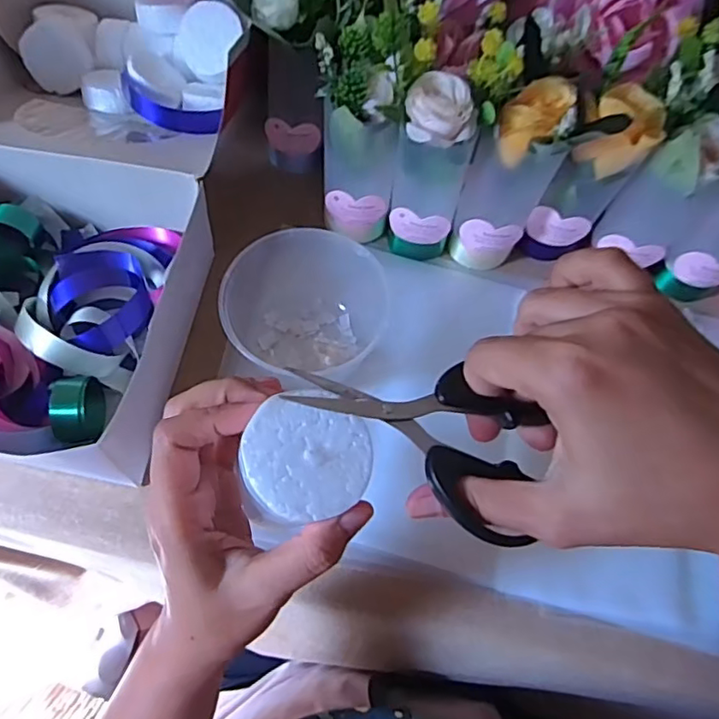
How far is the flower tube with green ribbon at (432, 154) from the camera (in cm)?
41.2
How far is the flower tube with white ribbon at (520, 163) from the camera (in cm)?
41.2
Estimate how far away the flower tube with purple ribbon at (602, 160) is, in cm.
41.1
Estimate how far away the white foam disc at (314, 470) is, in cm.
22.2
